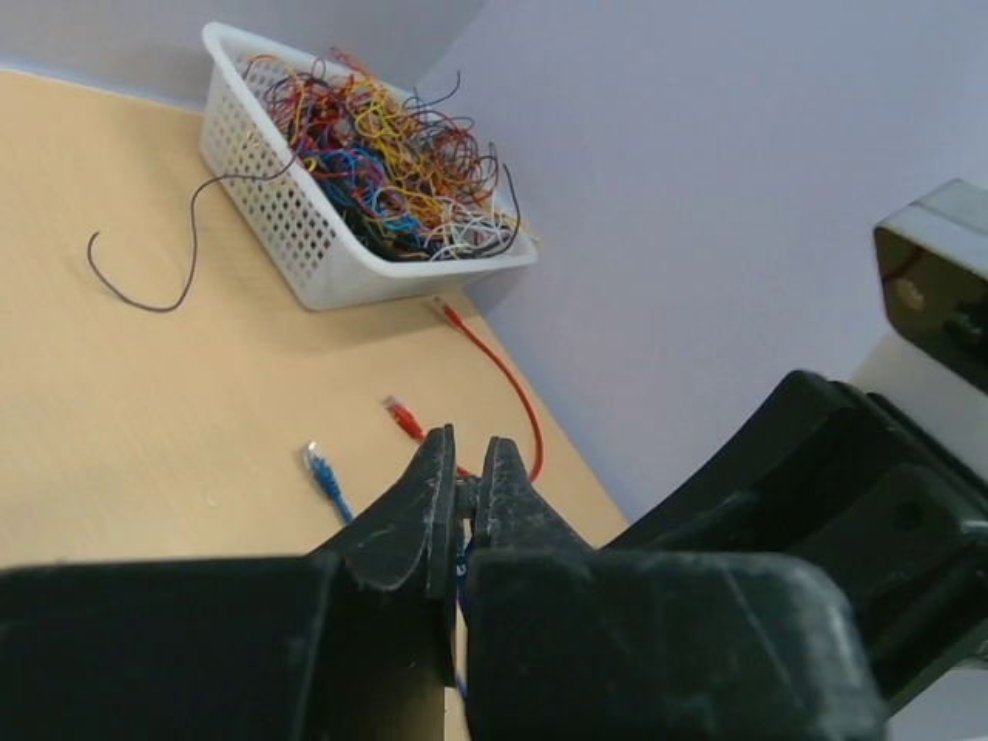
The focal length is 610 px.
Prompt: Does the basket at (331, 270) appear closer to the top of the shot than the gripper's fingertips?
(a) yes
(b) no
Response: a

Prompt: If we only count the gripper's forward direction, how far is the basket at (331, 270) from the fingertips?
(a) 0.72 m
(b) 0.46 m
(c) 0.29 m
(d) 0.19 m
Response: c

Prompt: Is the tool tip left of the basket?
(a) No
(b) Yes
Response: a

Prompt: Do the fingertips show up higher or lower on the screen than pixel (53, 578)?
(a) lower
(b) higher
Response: b

